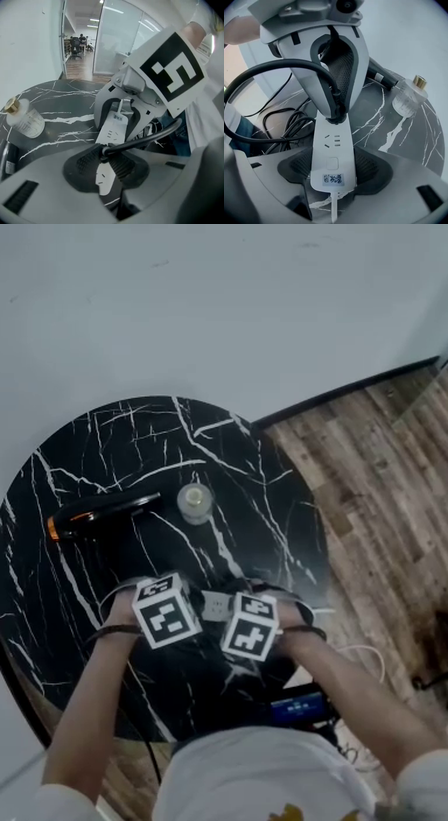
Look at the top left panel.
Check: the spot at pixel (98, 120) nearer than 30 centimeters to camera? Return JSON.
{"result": true}
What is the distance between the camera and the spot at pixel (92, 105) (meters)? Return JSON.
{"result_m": 0.201}
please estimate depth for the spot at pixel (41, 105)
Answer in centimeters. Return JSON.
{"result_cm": 14.2}
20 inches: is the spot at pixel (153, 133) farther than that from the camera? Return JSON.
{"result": false}
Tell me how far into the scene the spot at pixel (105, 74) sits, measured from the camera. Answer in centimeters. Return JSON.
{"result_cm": 199.3}
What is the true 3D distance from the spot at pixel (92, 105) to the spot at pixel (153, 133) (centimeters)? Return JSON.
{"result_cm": 22.1}
